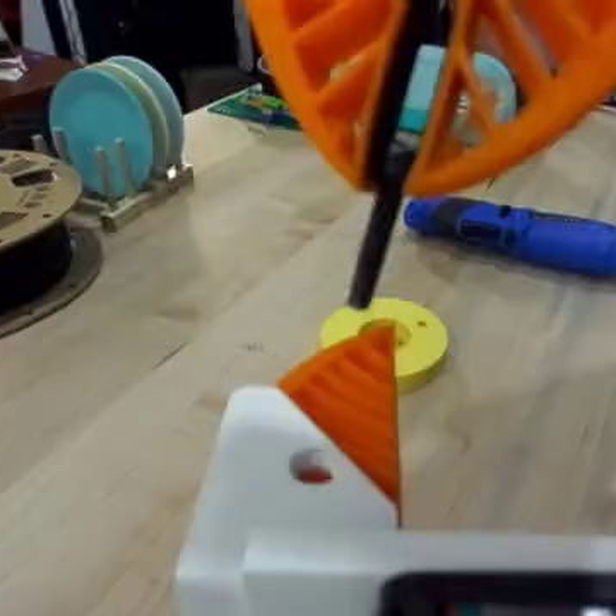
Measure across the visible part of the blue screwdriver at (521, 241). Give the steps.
Actual size: about 4.6 cm
Edges: (518, 261), (528, 207)
Size in the image = sqrt((528 - 518)^2 + (261 - 207)^2) = 55 px
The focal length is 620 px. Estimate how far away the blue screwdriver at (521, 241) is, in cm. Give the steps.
Depth = focal length * actual size / size in the image = 620 * 4.6 / 55 = 51.9 cm
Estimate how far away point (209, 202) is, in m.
0.619
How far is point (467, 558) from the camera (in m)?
0.101
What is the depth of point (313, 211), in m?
0.613
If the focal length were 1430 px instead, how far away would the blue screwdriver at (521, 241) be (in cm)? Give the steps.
Depth = focal length * actual size / size in the image = 1430 * 4.6 / 55 = 119.6 cm
